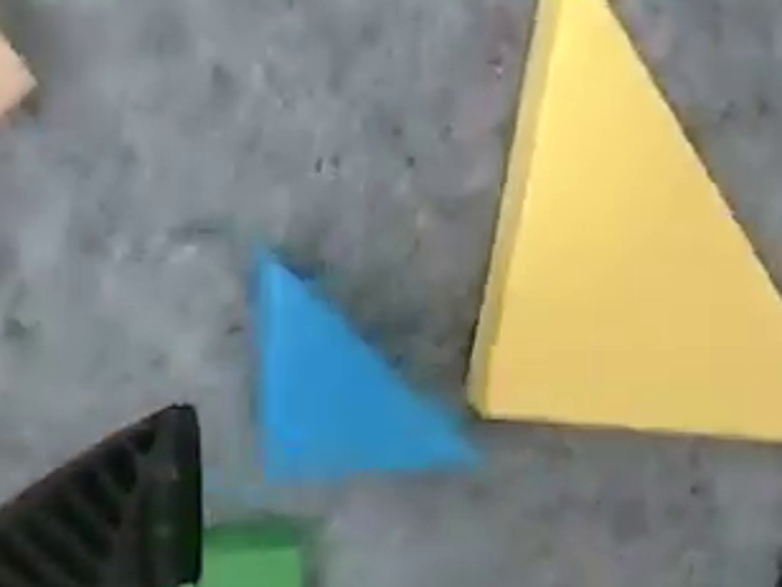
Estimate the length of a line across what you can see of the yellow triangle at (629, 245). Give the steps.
True span: about 4.4 cm
Opposite edges: (478, 335), (719, 193)
Span in the image = sqrt((719 - 478)^2 + (335 - 193)^2) = 280 px
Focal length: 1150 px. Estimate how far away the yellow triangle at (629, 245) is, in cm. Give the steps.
Depth = focal length * true span / span in the image = 1150 * 4.4 / 280 = 18.1 cm
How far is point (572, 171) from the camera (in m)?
0.175
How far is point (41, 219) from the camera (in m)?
0.166
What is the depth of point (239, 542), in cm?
17.9
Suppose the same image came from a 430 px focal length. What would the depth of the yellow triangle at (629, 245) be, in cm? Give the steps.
Depth = focal length * true span / span in the image = 430 * 4.4 / 280 = 6.8 cm
